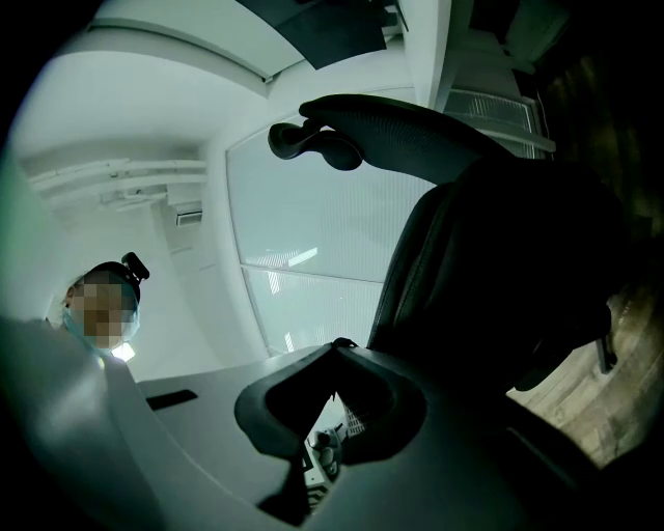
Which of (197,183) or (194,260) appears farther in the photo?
(194,260)

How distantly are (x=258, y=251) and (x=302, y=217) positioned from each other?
0.612 meters

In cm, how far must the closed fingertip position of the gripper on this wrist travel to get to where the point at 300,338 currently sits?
167.1

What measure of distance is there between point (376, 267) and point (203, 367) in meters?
2.743

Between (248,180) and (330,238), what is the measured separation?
0.943m

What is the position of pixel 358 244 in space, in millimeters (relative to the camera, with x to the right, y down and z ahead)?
(165, -148, 1000)

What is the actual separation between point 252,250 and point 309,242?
692 millimetres

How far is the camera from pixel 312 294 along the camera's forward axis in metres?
1.293

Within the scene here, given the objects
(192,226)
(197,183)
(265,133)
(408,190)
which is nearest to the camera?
(408,190)

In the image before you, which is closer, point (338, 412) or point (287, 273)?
point (287, 273)

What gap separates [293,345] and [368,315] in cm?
107.0

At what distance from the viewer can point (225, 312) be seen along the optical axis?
6.872 ft

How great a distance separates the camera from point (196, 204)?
152.3 centimetres

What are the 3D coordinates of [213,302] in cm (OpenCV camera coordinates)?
(-178.3, 52.5, 197.5)

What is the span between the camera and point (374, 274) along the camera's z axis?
1021 mm

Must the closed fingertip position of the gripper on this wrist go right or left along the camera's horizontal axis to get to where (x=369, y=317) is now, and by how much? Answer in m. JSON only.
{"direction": "right", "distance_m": 0.286}

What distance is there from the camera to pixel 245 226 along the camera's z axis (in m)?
1.385

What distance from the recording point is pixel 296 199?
1.076 m

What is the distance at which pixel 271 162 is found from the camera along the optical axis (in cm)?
105.5

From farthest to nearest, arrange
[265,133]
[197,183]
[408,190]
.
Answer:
[197,183] > [265,133] > [408,190]

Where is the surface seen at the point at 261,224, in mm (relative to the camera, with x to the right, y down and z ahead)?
(-626, -376, 1288)

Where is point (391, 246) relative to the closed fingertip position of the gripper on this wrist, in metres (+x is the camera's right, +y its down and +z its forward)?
(0.364, -0.180, 0.809)

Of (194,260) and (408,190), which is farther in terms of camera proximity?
(194,260)

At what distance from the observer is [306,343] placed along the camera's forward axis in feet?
5.132

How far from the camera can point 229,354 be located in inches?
83.32

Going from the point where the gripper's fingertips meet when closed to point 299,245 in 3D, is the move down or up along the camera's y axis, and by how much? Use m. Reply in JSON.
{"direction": "up", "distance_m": 0.223}

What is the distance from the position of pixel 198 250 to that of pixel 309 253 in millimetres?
1771
